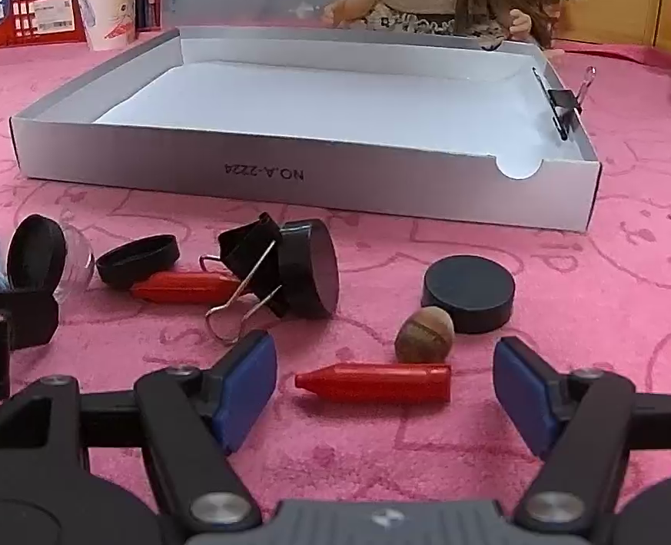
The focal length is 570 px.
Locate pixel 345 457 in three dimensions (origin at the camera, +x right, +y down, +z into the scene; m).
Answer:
(0.002, 0.052, 0.155)

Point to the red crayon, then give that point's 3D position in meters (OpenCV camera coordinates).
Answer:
(373, 381), at (0.011, 0.032, 0.167)

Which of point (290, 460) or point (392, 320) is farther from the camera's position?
point (392, 320)

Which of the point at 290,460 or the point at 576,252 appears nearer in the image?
the point at 290,460

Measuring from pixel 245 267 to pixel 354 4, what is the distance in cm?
36.8

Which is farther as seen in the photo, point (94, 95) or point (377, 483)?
point (94, 95)

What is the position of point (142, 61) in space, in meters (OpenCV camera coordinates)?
(-0.153, -0.159, 0.405)

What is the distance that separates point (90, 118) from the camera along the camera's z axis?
347 mm

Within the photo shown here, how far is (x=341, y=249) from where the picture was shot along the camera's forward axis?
0.782 feet

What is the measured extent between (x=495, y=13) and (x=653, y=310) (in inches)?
13.37

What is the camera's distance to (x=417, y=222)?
254 mm

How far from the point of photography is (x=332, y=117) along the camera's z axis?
35.3 centimetres

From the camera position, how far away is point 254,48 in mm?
451

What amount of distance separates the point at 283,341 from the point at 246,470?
5.4cm

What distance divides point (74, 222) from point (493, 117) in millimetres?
261

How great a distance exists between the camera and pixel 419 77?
1.408 ft

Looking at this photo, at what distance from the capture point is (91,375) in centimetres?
17.8

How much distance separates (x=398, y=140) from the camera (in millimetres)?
325
